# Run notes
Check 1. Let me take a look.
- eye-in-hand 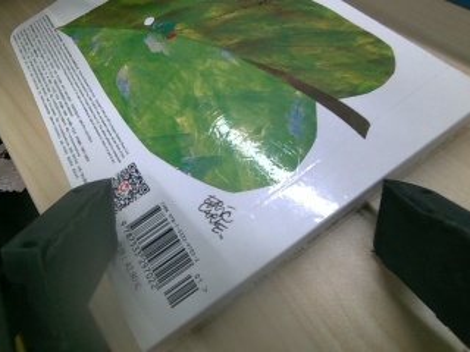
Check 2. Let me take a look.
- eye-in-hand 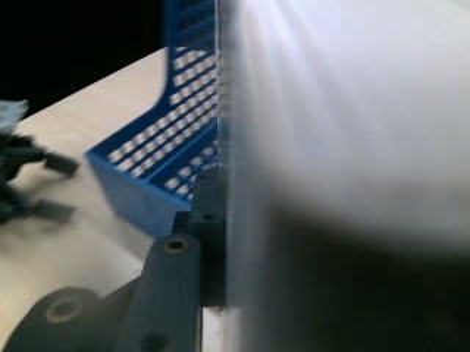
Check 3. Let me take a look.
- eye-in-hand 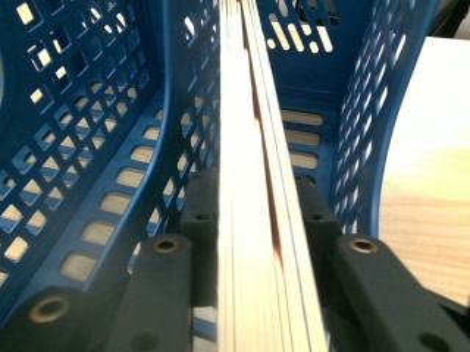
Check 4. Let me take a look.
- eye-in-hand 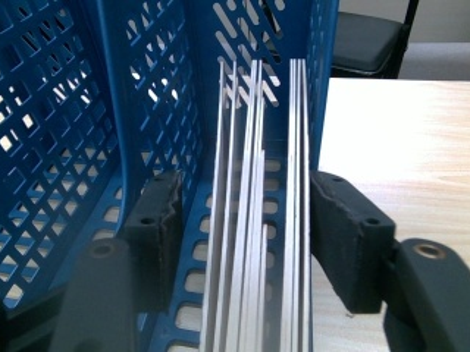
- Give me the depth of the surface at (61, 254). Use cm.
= 22.8
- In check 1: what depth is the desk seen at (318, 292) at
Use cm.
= 10.1
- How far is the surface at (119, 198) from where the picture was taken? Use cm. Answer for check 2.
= 30.8
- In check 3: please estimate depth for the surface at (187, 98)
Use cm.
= 14.6
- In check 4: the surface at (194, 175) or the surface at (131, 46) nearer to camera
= surface at (131, 46)
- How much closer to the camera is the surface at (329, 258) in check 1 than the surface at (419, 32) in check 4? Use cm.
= 145.7
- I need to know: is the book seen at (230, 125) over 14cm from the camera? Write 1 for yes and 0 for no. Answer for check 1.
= 0
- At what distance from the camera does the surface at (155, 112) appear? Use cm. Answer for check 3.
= 28.2
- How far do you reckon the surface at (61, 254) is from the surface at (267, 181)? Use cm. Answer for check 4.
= 17.5
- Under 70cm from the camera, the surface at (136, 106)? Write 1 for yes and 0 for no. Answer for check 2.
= 1
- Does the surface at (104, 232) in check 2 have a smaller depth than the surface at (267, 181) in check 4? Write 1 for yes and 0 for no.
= 0
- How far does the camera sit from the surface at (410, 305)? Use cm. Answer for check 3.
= 5.6
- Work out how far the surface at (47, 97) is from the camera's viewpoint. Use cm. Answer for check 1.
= 14.9
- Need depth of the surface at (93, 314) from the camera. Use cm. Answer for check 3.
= 5.9
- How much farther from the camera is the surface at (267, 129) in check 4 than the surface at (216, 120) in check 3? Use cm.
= 8.9
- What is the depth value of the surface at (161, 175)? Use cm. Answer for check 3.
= 13.3
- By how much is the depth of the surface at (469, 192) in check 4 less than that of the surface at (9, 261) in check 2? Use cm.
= 5.1
